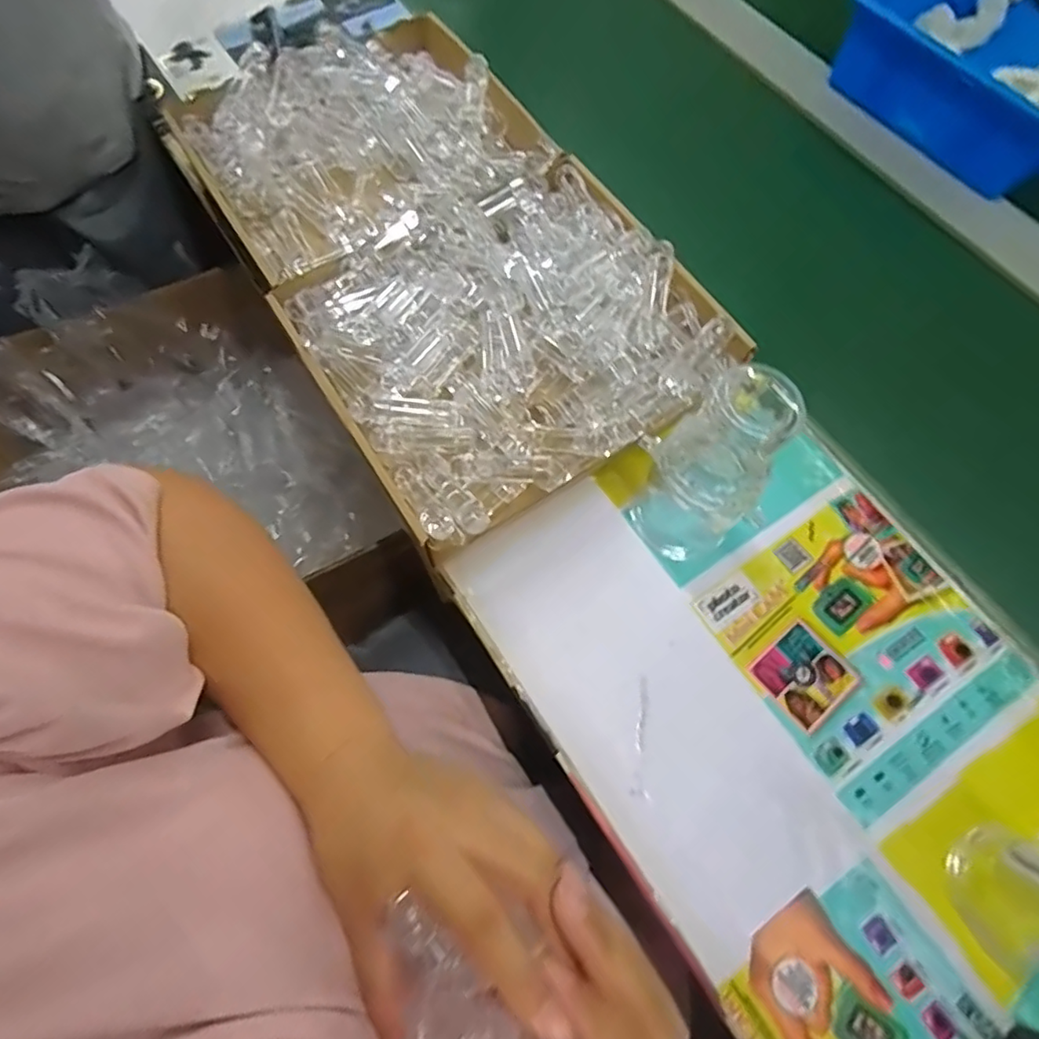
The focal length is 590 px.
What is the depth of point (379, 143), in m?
0.548
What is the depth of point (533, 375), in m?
0.462
